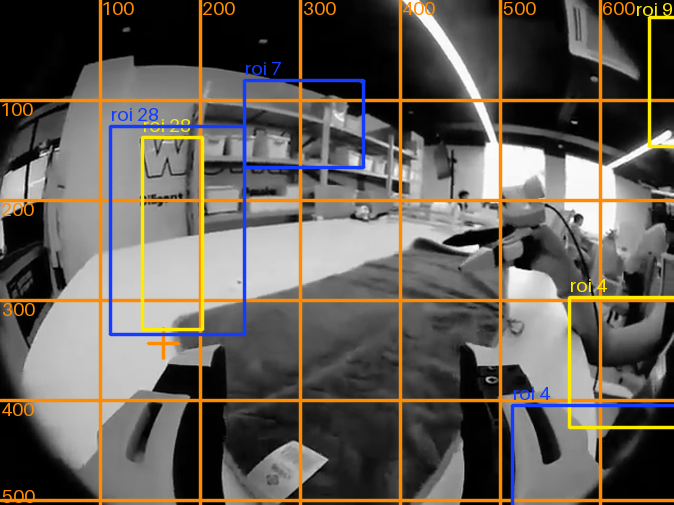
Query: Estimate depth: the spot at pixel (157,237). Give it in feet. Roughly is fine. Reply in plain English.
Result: Somewhere near 6 ft.
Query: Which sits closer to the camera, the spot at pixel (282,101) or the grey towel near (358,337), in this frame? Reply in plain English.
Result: Looks like the grey towel near (358,337).
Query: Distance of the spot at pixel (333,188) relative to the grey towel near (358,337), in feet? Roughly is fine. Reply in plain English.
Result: Just about 8 ft.
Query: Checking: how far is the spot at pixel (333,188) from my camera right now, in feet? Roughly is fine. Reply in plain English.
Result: I'd estimate 8 ft.
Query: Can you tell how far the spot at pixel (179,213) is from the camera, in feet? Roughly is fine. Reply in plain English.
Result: Roughly 6 ft from the viewpoint.
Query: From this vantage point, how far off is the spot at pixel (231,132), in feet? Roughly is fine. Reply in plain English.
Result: 7 ft.
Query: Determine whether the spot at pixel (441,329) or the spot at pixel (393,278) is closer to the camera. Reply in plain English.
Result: The spot at pixel (441,329) is in front.
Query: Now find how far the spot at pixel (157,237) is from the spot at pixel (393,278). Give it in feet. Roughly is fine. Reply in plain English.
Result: approx 8 ft
